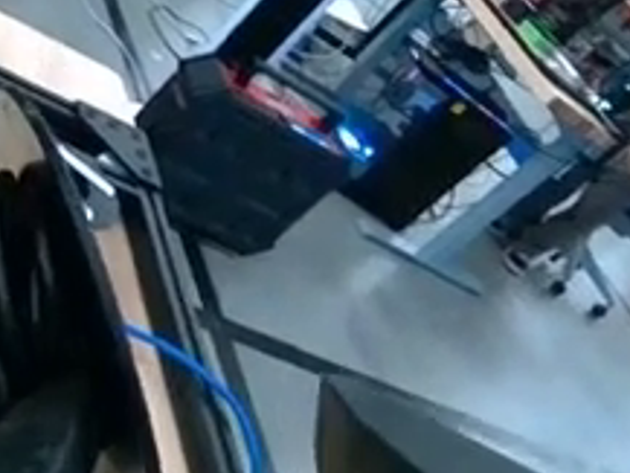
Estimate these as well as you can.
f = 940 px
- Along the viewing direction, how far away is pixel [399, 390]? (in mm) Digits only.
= 2663
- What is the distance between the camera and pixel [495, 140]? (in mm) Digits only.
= 3308
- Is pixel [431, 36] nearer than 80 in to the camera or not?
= No
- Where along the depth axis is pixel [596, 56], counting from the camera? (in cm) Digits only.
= 363.7
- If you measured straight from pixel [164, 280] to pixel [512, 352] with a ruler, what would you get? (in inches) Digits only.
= 120.2
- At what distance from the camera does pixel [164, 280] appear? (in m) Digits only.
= 0.563
